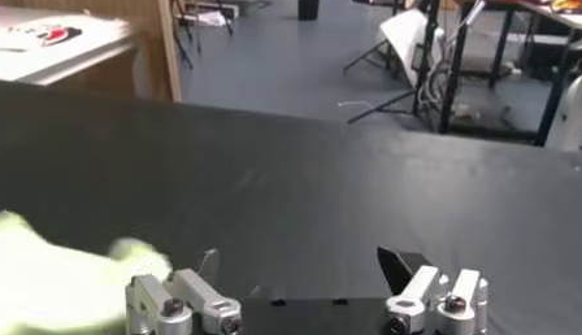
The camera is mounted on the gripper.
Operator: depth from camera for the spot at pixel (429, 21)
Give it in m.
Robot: 2.15
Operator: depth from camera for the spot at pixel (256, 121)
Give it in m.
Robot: 0.60
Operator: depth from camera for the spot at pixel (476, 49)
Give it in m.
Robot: 3.67
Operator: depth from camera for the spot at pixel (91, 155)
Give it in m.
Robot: 0.51
